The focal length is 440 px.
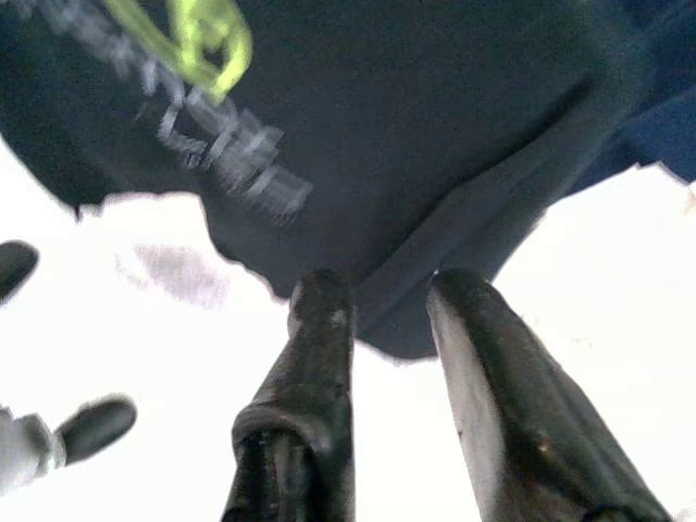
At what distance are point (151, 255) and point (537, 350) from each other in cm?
70.4

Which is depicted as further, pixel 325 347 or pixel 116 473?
pixel 116 473

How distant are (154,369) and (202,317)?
105 mm

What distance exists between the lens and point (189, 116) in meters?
0.274

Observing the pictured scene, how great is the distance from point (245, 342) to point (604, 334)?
729 millimetres

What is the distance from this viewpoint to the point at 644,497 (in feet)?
0.193

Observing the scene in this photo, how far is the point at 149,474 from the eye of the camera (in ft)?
2.134

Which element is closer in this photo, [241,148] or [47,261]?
[241,148]

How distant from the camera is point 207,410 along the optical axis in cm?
68.8

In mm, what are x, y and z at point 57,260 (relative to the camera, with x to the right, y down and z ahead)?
(-452, 0, 680)

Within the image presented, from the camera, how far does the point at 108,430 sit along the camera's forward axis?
62.0 centimetres

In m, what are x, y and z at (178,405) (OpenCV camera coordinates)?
(-0.262, 0.223, 0.679)

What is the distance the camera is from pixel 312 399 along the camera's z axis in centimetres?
6.1

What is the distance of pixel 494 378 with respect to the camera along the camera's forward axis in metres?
0.065

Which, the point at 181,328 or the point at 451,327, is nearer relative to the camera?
the point at 451,327

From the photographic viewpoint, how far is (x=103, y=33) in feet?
0.844

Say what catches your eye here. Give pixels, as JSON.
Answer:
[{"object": "sleeve hem", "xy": [435, 261]}]

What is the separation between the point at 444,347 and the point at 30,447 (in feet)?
1.420
